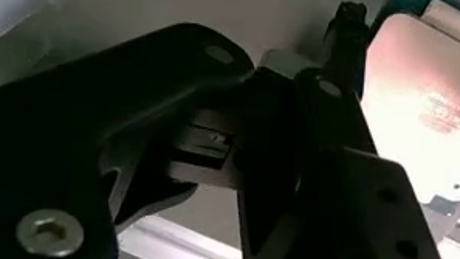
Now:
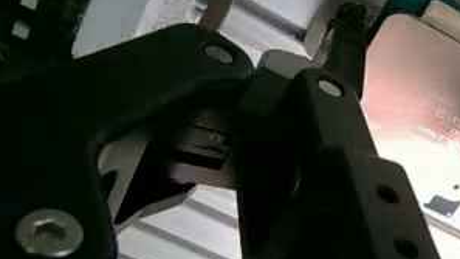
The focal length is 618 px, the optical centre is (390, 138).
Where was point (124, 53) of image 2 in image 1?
on the gripper
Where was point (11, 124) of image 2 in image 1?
on the gripper
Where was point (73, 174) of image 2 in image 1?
on the gripper
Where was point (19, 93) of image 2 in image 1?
on the gripper
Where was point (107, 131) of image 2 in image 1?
on the gripper
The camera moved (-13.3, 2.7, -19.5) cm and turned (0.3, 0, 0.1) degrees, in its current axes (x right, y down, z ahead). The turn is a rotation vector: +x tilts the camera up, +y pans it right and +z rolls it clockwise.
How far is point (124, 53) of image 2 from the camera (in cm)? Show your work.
Match in image 1: it moves with the camera, so can't triangulate
Estimated depth ≈ 9.5 cm
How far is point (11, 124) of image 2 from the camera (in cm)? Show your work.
Match in image 1: it moves with the camera, so can't triangulate
Estimated depth ≈ 7.4 cm
